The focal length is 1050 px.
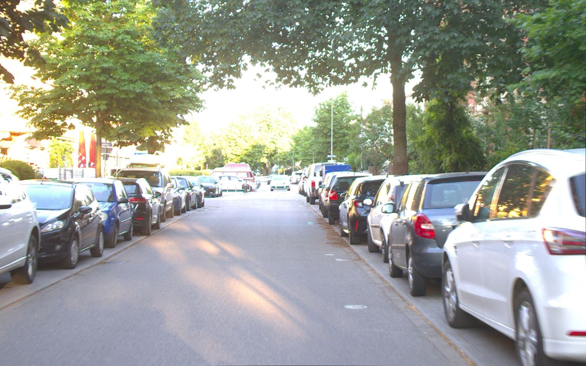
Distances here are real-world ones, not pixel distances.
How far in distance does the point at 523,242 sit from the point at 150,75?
87.1 feet

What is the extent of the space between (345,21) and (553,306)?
18330 mm

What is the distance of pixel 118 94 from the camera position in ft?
107

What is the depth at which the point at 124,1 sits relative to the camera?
33567 millimetres

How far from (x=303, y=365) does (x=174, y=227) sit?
73.7ft

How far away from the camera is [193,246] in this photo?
22564 millimetres

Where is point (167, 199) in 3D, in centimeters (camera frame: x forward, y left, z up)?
(3218, 380, -63)

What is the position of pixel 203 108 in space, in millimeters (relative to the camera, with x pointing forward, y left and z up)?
(46708, 3898, 3132)

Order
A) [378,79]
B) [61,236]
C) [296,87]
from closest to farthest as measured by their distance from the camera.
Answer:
[61,236]
[378,79]
[296,87]

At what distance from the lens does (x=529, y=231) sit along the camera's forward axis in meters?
7.46

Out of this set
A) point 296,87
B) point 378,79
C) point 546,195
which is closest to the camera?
point 546,195

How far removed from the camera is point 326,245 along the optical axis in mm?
22820

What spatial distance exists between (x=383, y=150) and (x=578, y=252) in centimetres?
4789

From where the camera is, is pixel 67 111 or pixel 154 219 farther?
pixel 67 111

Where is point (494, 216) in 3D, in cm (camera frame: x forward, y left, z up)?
(887, -173, -31)

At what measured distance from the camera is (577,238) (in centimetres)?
662

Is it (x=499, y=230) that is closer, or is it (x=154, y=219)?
(x=499, y=230)

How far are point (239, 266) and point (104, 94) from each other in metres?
16.5

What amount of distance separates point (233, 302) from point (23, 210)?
3406 mm

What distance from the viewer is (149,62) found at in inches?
1281

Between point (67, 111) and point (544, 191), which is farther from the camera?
point (67, 111)

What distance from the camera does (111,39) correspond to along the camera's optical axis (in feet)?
106

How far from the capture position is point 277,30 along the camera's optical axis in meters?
24.0
